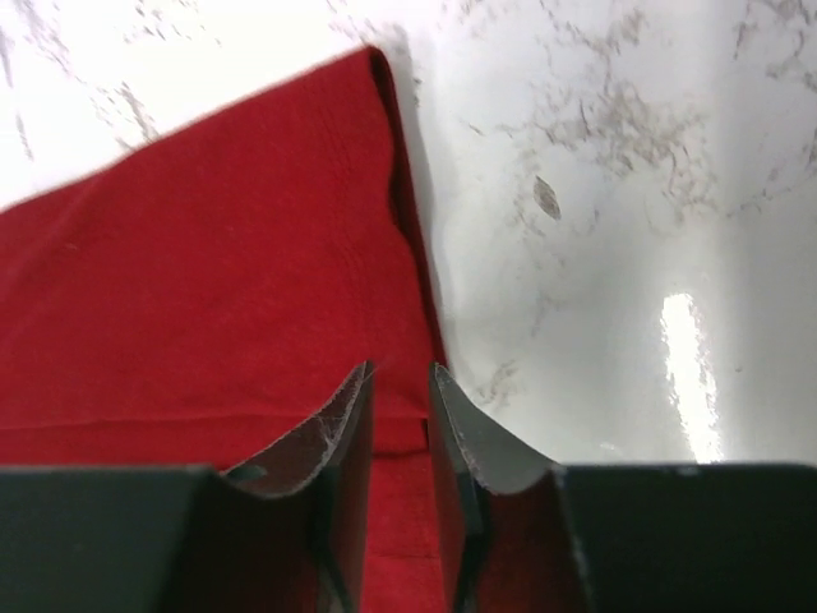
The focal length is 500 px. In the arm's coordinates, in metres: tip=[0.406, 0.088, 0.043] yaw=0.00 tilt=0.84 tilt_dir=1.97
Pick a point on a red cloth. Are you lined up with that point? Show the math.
Red cloth: pixel (197, 290)
Spot straight below the gripper: (424, 363)
Gap right in the image ≈ -0.100 m
Gap up in the image ≈ 0.022 m
Image right, in the arm's axes = (cos(yaw), sin(yaw)) = (cos(0.00), sin(0.00)) = (1.000, 0.000)
Image up, in the arm's axes = (-sin(yaw), cos(yaw)) = (0.000, 1.000)
Move = gap right × image right + gap up × image up = -0.100 × (1.000, 0.000) + 0.022 × (0.000, 1.000) = (-0.100, 0.022) m
Goal = tip + move = (0.406, 0.088) + (-0.100, 0.022) = (0.306, 0.110) m
Length of the move = √((-0.100)² + 0.022²) = 0.102 m
Lined up (within 0.02 m)? 0.102 ≥ 0.02, so no
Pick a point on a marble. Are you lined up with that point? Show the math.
Marble: pixel (614, 152)
Spot straight below the gripper: (424, 363)
Gap right in the image ≈ 0.057 m
Gap up in the image ≈ 0.065 m
Image right, in the arm's axes = (cos(yaw), sin(yaw)) = (cos(0.00), sin(0.00)) = (1.000, 0.000)
Image up, in the arm's axes = (-sin(yaw), cos(yaw)) = (0.000, 1.000)
Move = gap right × image right + gap up × image up = 0.057 × (1.000, 0.000) + 0.065 × (0.000, 1.000) = (0.057, 0.065) m
Goal = tip + move = (0.406, 0.088) + (0.057, 0.065) = (0.463, 0.153) m
Length of the move = √(0.057² + 0.065²) = 0.086 m
Lined up (within 0.02 m)? 0.086 ≥ 0.02, so no
